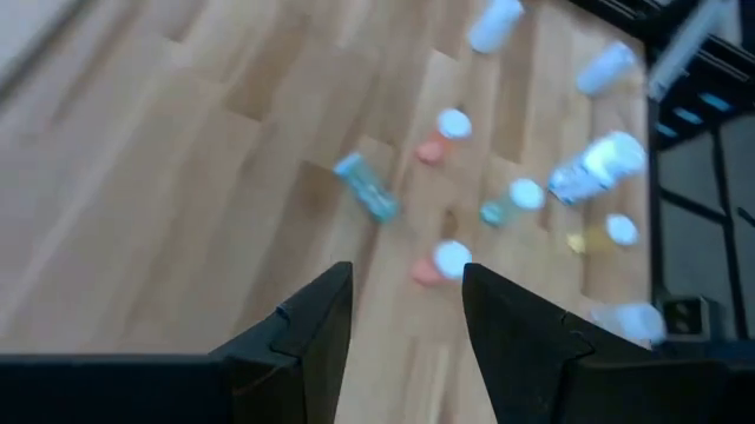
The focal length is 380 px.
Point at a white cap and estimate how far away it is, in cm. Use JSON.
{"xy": [452, 257], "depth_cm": 29.1}
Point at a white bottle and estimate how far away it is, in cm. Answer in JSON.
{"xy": [611, 64], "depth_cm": 45.5}
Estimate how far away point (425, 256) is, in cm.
35.4
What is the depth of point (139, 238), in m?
0.284
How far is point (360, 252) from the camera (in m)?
0.335
